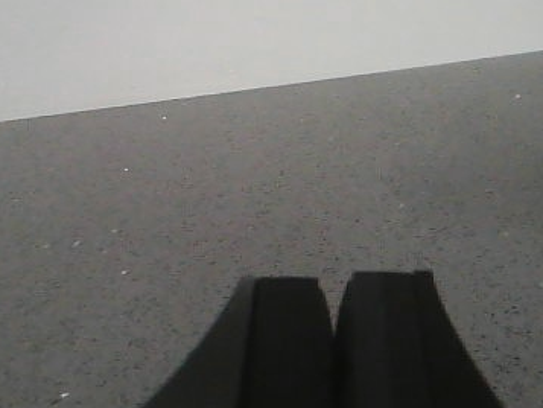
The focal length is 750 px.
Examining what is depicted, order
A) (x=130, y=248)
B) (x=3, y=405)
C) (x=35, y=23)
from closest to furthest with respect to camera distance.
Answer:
1. (x=3, y=405)
2. (x=130, y=248)
3. (x=35, y=23)

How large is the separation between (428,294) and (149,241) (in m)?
0.34

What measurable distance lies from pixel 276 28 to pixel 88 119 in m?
0.18

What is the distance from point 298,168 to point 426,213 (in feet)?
0.37

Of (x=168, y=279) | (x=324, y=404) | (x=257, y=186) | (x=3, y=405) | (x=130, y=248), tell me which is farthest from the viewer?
(x=257, y=186)

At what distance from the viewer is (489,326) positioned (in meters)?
0.32

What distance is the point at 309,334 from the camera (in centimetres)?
10.2

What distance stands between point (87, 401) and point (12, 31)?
0.44 m

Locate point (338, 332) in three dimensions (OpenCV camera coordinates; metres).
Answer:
(0.009, 0.017, 0.100)

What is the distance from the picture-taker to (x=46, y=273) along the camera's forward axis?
1.372ft

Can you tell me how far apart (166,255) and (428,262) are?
14.2 centimetres

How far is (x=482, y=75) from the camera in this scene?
0.64 meters

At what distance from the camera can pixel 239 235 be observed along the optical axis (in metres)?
0.43

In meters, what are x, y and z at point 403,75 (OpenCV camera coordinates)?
(0.120, -0.116, 0.669)

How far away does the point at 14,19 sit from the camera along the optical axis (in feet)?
2.16

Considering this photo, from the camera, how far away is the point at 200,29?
0.67 m

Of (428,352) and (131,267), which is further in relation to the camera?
(131,267)

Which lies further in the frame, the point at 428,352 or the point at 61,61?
the point at 61,61

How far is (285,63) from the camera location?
0.69 metres

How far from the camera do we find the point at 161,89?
69.0cm

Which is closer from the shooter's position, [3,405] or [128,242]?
[3,405]

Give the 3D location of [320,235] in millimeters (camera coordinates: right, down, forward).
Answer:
(27, 17, 413)

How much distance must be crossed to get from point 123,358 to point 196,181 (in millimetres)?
189
